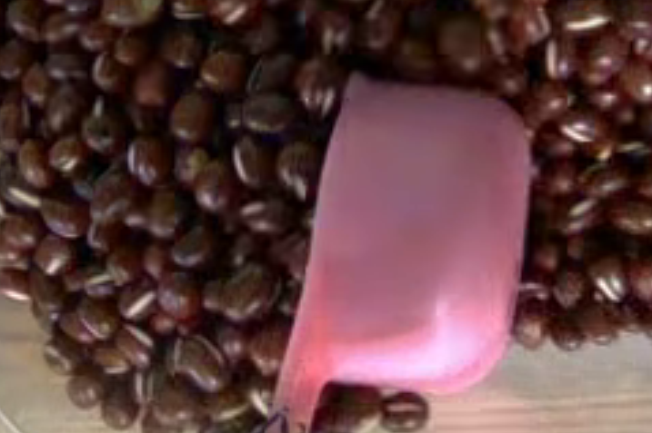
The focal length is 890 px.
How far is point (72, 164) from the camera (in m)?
0.128
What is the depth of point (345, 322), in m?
0.107
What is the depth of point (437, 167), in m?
0.110
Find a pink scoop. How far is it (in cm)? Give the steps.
Pixel: (424, 191)
Edges: (388, 385), (450, 92)
Size in the image = sqrt((450 - 388)**2 + (385 - 92)**2) = 299 px
True size ~ 3.8 cm
Distance = focal length * true size / size in the image = 890 * 3.8 / 299 = 11.3 cm
